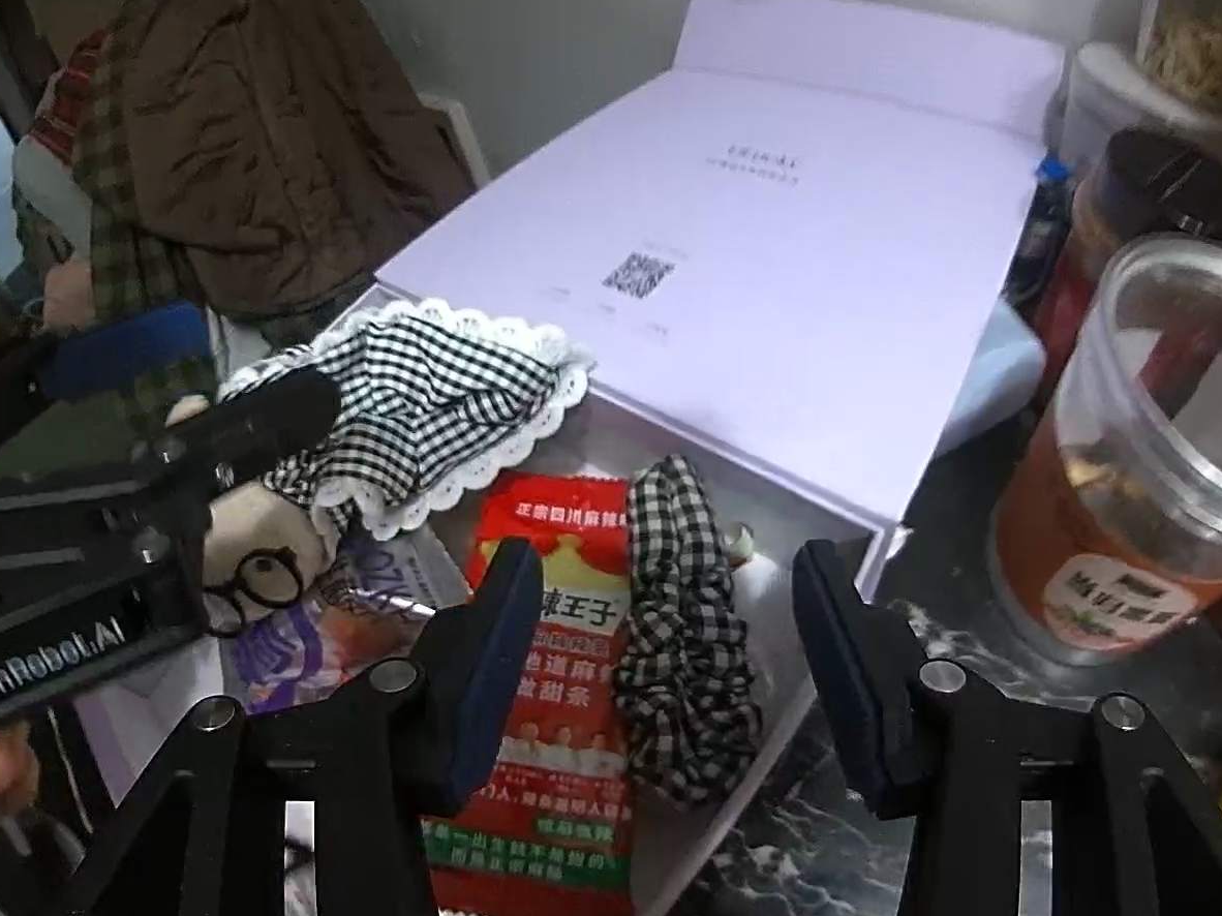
For the red snack packet at pixel 547,702 to reach the location of the black-and-white checked scrunchie at pixel 686,630, what distances along the camera's left/right, up/down and forward/back are needed? Report lengths in inches. right 1.3, up 0.8 and forward 0.0
Would the black-and-white checked scrunchie turn out too wide for fingers spreading to 0.5 inches? (Y/N) Y
